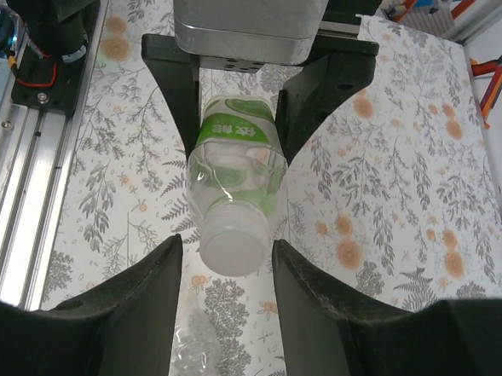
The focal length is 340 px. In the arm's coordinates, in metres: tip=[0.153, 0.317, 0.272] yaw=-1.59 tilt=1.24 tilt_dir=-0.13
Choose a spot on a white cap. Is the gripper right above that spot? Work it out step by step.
White cap: pixel (233, 249)
Spot straight below the gripper: (224, 248)
Error right in the image ≈ 0.005 m
Error up in the image ≈ 0.000 m
Image right, in the arm's axes = (cos(yaw), sin(yaw)) = (cos(-1.59), sin(-1.59)) = (-0.019, -1.000)
Image up, in the arm's axes = (-sin(yaw), cos(yaw)) = (1.000, -0.019)
Move = error right × image right + error up × image up = 0.005 × (-0.019, -1.000) + 0.000 × (1.000, -0.019) = (0.000, -0.005) m
New position = tip + move = (0.153, 0.317) + (0.000, -0.005) = (0.153, 0.312) m
Length of the move = √(0.000² + (-0.005)²) = 0.005 m
Lined up (within 0.02 m)? 0.005 < 0.02, so yes
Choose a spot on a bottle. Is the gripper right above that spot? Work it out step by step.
Bottle: pixel (238, 165)
Spot straight below the gripper: (224, 248)
Error right in the image ≈ 0.010 m
Error up in the image ≈ 0.048 m
Image right, in the arm's axes = (cos(yaw), sin(yaw)) = (cos(-1.59), sin(-1.59)) = (-0.019, -1.000)
Image up, in the arm's axes = (-sin(yaw), cos(yaw)) = (1.000, -0.019)
Move = error right × image right + error up × image up = 0.010 × (-0.019, -1.000) + 0.048 × (1.000, -0.019) = (0.048, -0.011) m
New position = tip + move = (0.153, 0.317) + (0.048, -0.011) = (0.201, 0.306) m
Length of the move = √(0.048² + (-0.011)²) = 0.049 m
Lined up (within 0.02 m)? 0.049 ≥ 0.02, so no
